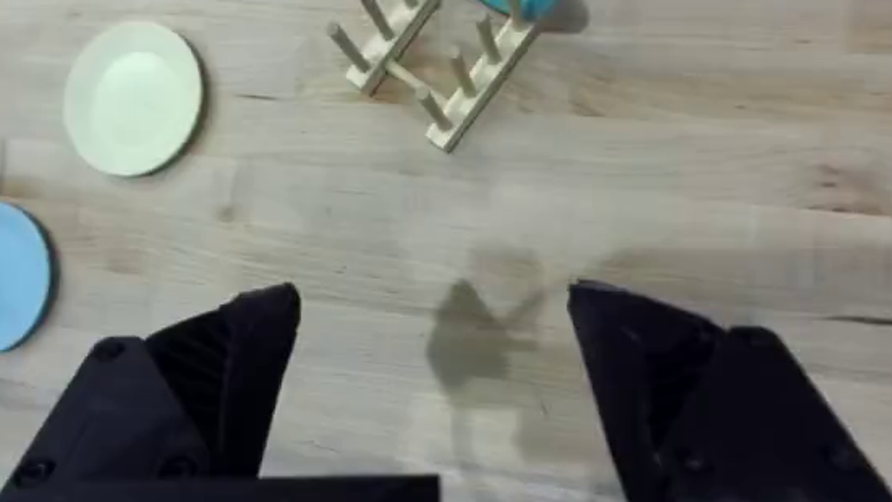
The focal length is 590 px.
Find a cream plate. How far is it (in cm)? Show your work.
Location: (135, 88)
Edge pixels: (133, 21), (133, 175)
Size in the image = 175 − 21 = 154 px
Physical size ≈ 11.6 cm
Distance = focal length × physical size ÷ size in the image = 590 × 11.6 ÷ 154 = 44.4 cm
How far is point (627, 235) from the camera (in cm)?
35.5
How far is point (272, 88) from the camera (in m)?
0.415
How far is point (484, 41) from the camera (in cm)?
33.9
